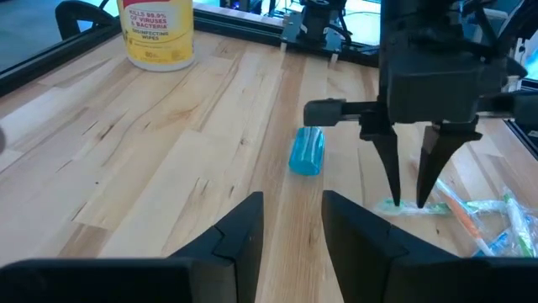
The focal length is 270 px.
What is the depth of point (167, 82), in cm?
40.7
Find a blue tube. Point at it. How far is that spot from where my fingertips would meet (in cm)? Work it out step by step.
Where the fingertips would meet: pixel (296, 201), depth ~ 11.0 cm
Blue tube: pixel (307, 151), depth ~ 30.9 cm
Ahead = object depth - fingertip depth = 30.9 - 11.0 = 19.9 cm
Right of the fingertips ~ 3.1 cm
Down from the fingertips ~ -2.1 cm
Straight-line distance = sqrt(ahead**2 + right**2 + down**2) = sqrt(19.9**2 + 3.1**2 + (-2.1)**2) = 20.2 cm
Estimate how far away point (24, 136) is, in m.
0.29
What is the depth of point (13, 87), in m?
0.34
